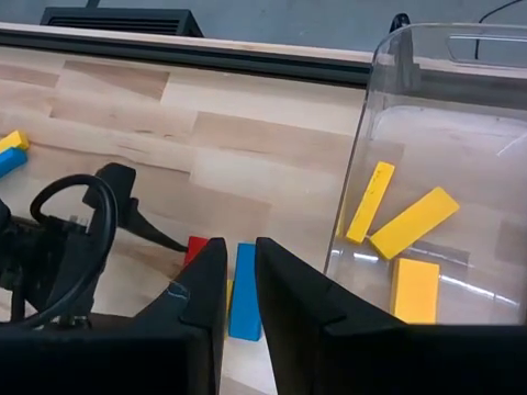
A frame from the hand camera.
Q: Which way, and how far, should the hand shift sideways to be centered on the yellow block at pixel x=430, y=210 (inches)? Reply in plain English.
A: Laterally, the yellow block at pixel x=430, y=210 lies away from the gripper tips by 7.0 in right.
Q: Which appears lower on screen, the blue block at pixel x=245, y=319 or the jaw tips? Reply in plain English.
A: In the photo, the blue block at pixel x=245, y=319 appears lower than the jaw tips.
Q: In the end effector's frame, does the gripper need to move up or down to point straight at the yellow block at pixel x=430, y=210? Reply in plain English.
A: To aim directly at the yellow block at pixel x=430, y=210, the end effector must shift, in its own frame, down.
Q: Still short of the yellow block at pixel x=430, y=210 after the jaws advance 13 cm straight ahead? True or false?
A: true
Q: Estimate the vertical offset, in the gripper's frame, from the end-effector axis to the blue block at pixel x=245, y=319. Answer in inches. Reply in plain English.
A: In gripper coordinates, the vertical correction needed to align with the blue block at pixel x=245, y=319 is 6.9 in down.
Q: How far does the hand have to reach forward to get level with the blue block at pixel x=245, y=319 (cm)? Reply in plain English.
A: The forward distance from the fingertips along the tool axis to the blue block at pixel x=245, y=319 is 17.9 cm.
